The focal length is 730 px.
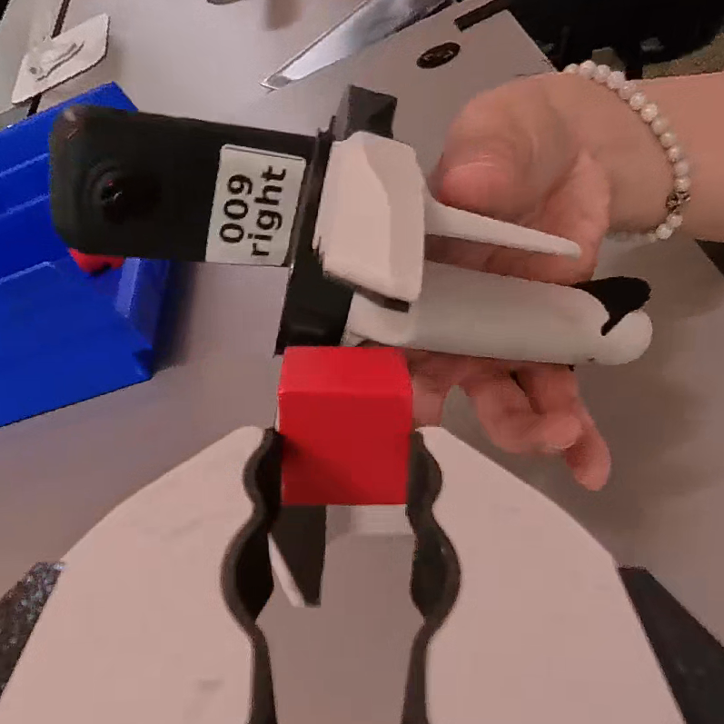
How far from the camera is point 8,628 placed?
77mm

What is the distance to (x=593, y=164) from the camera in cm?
27.2

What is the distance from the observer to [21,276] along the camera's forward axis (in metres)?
0.401

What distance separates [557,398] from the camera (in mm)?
243

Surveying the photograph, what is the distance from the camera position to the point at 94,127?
23.9 cm
